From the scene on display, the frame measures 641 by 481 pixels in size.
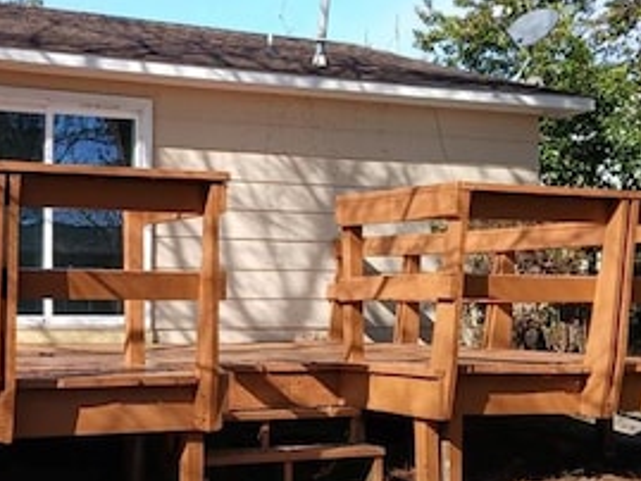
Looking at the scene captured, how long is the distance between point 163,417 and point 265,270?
161 inches

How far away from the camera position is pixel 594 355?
5.93 metres

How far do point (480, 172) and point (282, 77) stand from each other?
7.40ft

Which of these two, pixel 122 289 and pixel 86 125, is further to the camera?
pixel 86 125

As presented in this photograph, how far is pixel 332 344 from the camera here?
7311mm

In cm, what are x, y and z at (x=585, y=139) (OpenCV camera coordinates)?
(374, -143, 1719)

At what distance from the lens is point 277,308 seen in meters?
9.16

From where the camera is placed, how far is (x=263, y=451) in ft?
18.1

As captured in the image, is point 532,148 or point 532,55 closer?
point 532,148

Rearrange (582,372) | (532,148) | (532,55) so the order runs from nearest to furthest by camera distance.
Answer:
(582,372) < (532,148) < (532,55)

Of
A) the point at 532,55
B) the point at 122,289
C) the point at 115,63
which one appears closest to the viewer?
the point at 122,289

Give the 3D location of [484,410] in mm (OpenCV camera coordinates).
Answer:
(807, 851, 5815)

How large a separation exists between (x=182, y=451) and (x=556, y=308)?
5.54 meters

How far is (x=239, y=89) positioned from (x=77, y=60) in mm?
1392

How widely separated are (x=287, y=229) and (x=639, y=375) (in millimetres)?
3582

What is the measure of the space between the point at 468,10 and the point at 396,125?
12510 millimetres

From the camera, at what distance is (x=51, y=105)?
27.1 ft

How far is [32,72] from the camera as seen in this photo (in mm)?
8040

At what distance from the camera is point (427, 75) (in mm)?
10132

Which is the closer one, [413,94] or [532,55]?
[413,94]

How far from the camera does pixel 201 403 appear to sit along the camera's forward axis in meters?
5.08

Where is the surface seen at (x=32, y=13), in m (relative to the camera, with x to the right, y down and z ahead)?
(-2.57, -2.03, 10.07)

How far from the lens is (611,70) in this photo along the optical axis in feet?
56.0
